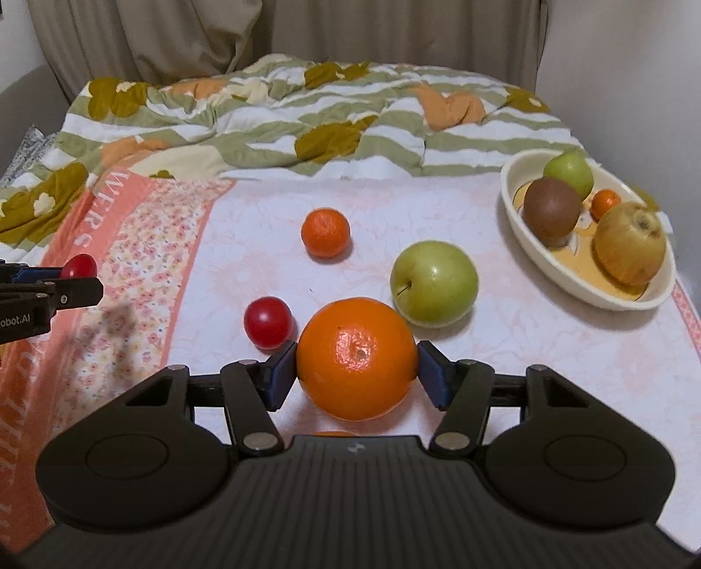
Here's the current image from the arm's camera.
Tap the green apple near 434,283 on its left side, camera view. Does the green apple near 434,283 end up farther or closer, relative to the kiwi near 551,202?
A) closer
B) farther
=> A
In a mirror-image copy of this photo, is the green apple near 434,283 to the left or right of the kiwi near 551,202?
A) left
B) right
=> B
If the bowl near 524,166 were pushed a little toward the right edge of the frame, would it get farther from the centre?
A) no
B) yes
=> B
